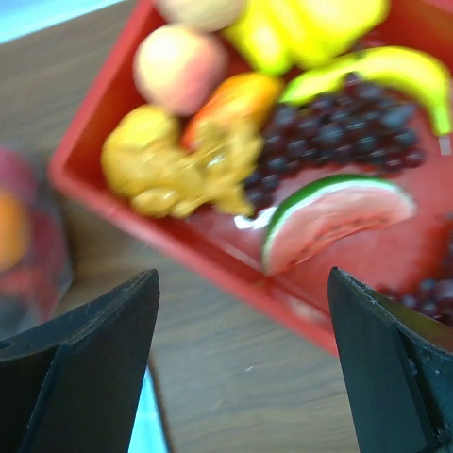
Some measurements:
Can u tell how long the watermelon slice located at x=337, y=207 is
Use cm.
12.8 cm
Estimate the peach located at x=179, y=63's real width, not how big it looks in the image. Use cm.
7.3 cm
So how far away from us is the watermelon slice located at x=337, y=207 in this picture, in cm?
33.3 cm
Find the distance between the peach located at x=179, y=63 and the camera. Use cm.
30.9 cm
